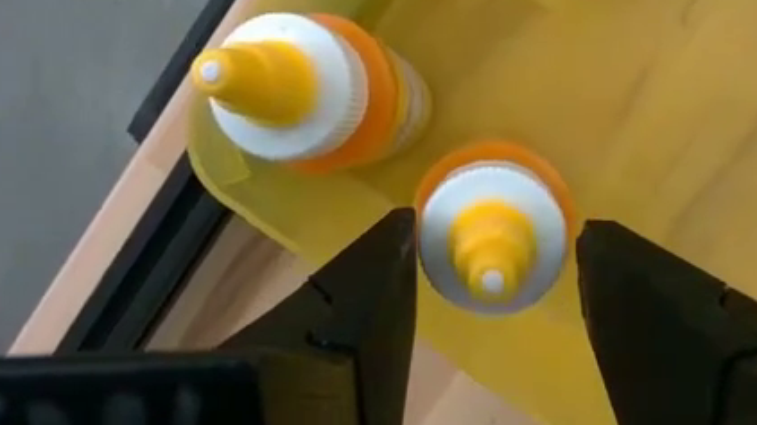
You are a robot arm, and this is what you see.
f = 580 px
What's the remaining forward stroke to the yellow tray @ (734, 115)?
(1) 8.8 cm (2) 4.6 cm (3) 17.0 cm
(1)

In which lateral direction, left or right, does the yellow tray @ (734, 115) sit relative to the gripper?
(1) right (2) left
(1)

